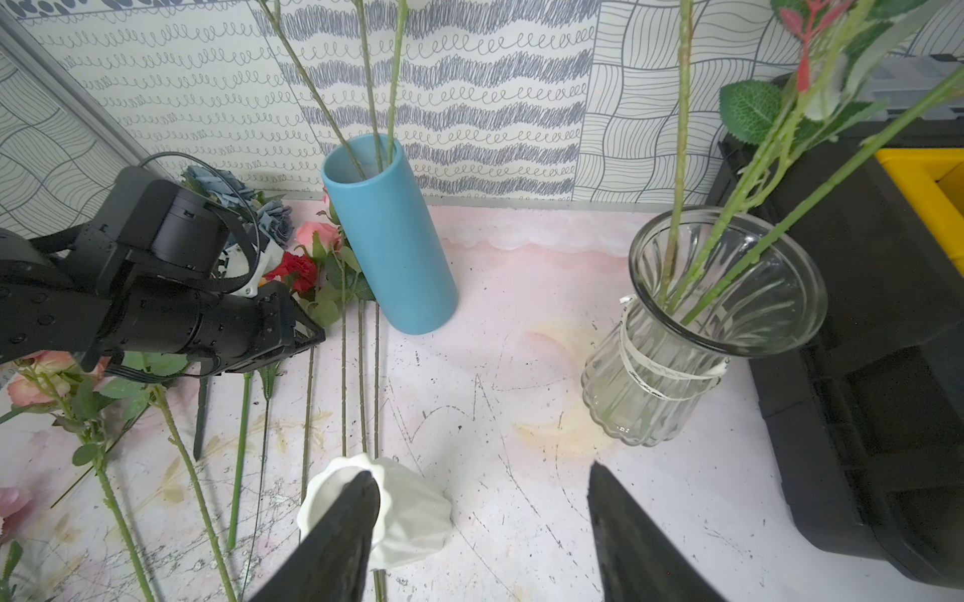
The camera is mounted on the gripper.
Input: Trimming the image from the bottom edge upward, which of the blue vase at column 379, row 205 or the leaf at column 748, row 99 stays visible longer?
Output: the leaf
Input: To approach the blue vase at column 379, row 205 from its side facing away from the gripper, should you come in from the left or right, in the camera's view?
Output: left
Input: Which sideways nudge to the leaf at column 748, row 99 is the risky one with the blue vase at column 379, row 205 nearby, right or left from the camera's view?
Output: left
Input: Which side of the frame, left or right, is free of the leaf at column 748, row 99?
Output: left
